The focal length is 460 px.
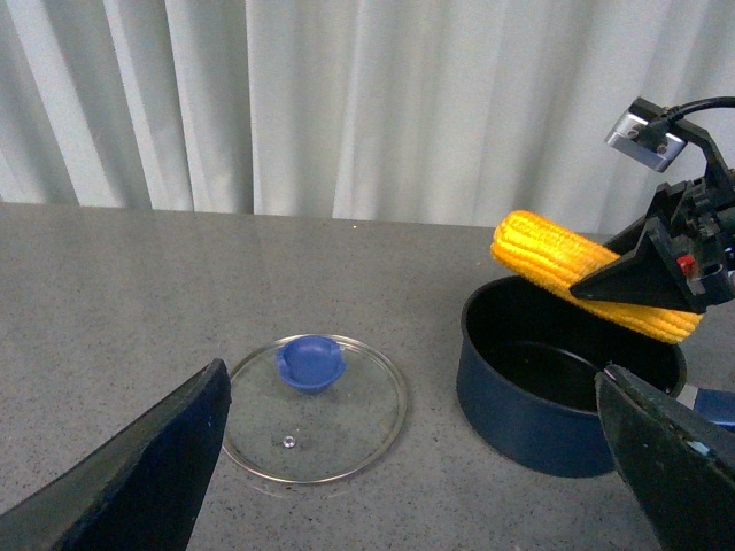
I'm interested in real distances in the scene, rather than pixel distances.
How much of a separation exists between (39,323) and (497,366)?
0.494 m

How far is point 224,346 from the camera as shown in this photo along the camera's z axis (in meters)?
0.473

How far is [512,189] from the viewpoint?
0.688m

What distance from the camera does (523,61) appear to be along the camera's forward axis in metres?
0.586

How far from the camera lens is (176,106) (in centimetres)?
66.7

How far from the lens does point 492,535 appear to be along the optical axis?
30.8cm

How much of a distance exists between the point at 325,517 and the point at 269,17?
0.571 m

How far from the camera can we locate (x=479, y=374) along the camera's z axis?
1.138ft

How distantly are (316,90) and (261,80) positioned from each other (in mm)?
78

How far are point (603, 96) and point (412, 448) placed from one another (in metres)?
0.521

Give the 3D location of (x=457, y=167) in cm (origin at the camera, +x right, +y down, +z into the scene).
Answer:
(13.4, -16.9, 67.0)

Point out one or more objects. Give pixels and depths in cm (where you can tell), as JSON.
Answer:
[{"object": "corn", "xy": [559, 255], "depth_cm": 32.1}, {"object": "pot", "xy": [551, 392]}]

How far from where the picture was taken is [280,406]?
15.75 inches

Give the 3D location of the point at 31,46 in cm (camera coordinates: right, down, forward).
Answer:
(-45.1, -31.9, 61.3)

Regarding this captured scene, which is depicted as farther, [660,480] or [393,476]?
[393,476]

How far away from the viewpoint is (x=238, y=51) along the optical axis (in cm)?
62.4

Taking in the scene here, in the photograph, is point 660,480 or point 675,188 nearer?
point 660,480

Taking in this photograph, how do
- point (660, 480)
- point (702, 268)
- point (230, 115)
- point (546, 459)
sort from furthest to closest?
point (230, 115)
point (546, 459)
point (702, 268)
point (660, 480)
